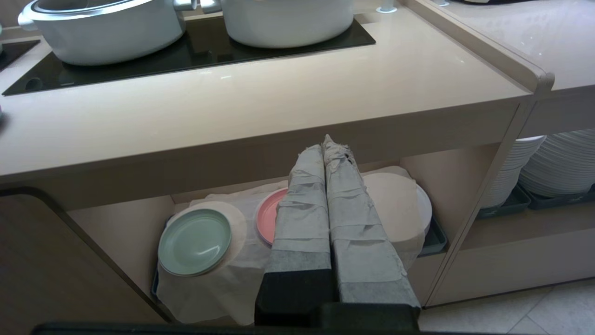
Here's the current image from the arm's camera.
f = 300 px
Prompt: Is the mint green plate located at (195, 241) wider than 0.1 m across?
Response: Yes

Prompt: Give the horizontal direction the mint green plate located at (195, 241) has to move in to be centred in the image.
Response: right

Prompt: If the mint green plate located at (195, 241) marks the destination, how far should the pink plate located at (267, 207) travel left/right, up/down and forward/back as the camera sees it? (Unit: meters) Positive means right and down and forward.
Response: (-0.185, 0.082, -0.055)

